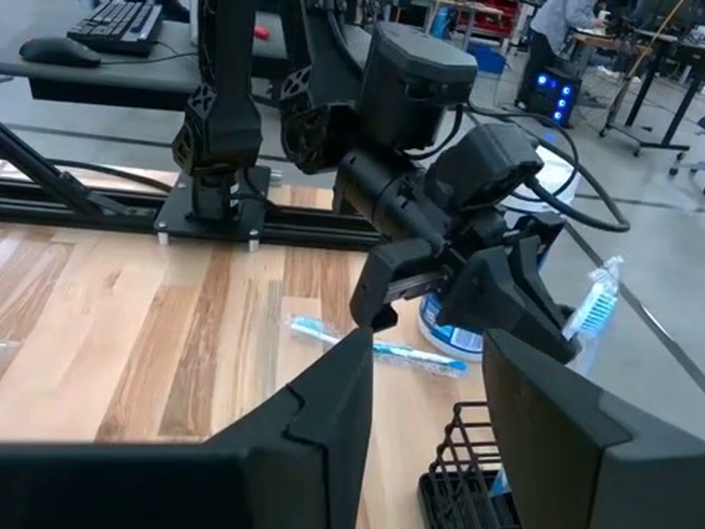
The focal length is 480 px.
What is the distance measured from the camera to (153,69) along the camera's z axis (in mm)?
944

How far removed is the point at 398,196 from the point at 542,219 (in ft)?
0.361

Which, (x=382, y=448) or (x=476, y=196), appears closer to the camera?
(x=476, y=196)

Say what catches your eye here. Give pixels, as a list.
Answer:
- basket [469, 456]

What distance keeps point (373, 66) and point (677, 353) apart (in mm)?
2226

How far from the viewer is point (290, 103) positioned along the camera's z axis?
37.5cm

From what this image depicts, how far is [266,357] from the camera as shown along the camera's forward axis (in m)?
0.463

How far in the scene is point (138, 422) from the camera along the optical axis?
1.272 feet

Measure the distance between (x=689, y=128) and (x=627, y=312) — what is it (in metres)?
3.657

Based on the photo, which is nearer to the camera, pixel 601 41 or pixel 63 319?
pixel 63 319

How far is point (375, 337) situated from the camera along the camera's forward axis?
0.508m

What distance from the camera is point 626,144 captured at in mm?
4582

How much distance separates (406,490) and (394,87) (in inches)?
11.64

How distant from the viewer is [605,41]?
4348 millimetres

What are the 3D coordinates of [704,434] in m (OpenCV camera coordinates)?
(1.249, 0.604, 1.596)

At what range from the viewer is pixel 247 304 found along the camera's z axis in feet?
1.712

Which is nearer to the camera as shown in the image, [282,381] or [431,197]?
[431,197]

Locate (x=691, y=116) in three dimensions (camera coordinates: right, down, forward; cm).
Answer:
(347.9, -151.7, 464.0)
